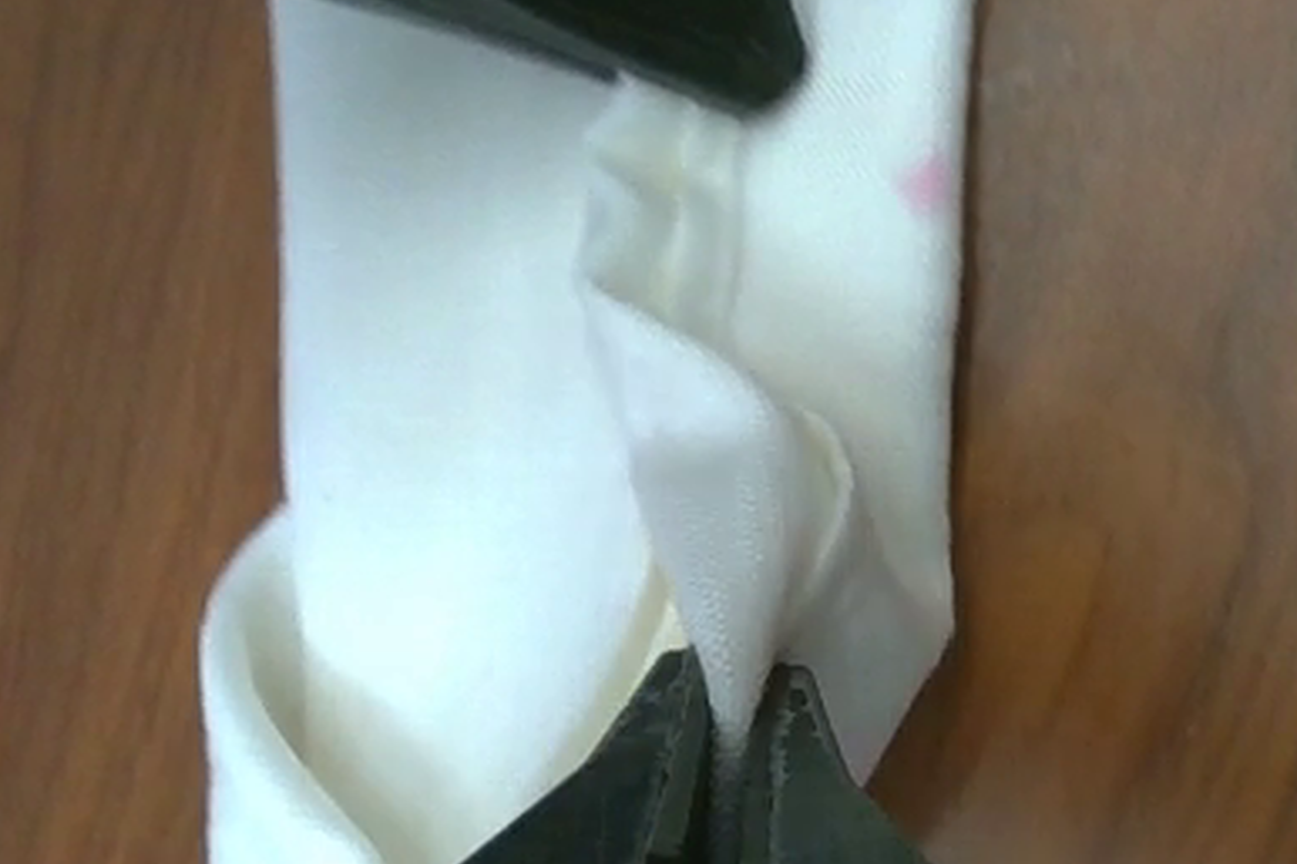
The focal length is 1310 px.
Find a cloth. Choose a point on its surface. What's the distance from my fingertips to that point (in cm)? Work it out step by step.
Where the fingertips would meet: at (738, 691), depth ≈ 14.8 cm
Cloth: at (623, 337), depth ≈ 17.6 cm
Forward = object depth − fingertip depth = 17.6 − 14.8 = 2.8 cm
Right of the fingertips ≈ -1.7 cm
Down from the fingertips ≈ -4.3 cm
Total distance = √(forward² + right² + down²) = √(2.8² + (-1.7)² + (-4.3)²) = 5.4 cm
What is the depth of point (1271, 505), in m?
0.182
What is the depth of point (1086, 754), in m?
0.192
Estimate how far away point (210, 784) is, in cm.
21.4
